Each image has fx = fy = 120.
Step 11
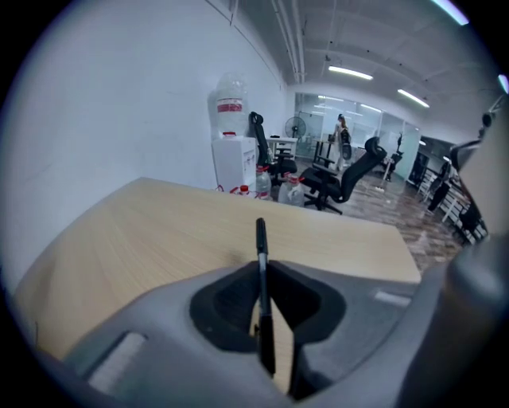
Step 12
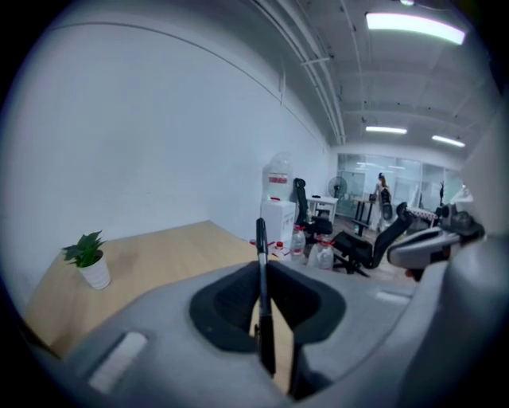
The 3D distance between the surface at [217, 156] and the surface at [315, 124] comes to 2.86 meters.
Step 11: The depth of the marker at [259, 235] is 0.13 meters.
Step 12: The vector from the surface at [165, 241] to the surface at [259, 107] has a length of 1.42 meters.
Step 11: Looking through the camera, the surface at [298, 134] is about 4.01 meters away.
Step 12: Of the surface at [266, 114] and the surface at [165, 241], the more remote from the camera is the surface at [266, 114].
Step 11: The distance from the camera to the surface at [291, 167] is 1.62 meters.
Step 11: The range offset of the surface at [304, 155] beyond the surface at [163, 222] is 4.31 meters.
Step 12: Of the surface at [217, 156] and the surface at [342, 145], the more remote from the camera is the surface at [342, 145].
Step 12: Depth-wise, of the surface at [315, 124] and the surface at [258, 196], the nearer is the surface at [258, 196].
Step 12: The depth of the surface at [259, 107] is 1.08 meters.
